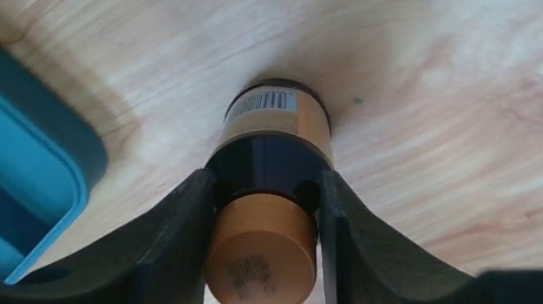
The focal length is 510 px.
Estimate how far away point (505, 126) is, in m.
0.200
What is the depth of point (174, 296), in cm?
9.5
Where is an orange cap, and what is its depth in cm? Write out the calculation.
Location: (261, 250)
Endpoints: (208, 255), (315, 255)
Apparent span = 315 − 208 = 107 px
Actual span ≈ 2.6 cm
Distance from the camera = focal length × actual span ÷ apparent span = 510 × 2.6 ÷ 107 = 12.4 cm
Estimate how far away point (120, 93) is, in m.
0.233
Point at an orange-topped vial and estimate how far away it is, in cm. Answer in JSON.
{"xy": [268, 162], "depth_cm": 14.1}
